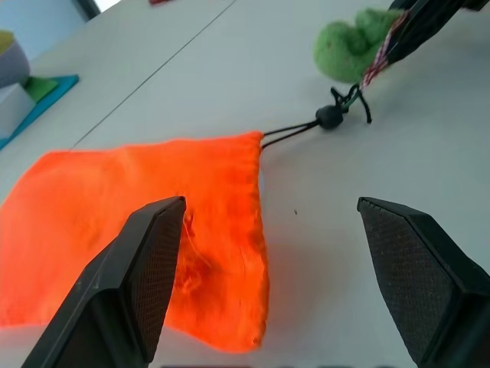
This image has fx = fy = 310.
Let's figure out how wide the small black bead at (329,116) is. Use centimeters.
1.7 centimeters
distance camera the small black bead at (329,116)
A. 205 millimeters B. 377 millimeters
A
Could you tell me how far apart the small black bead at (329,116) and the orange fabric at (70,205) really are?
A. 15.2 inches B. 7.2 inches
B
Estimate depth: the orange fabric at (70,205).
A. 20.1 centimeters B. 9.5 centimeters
A
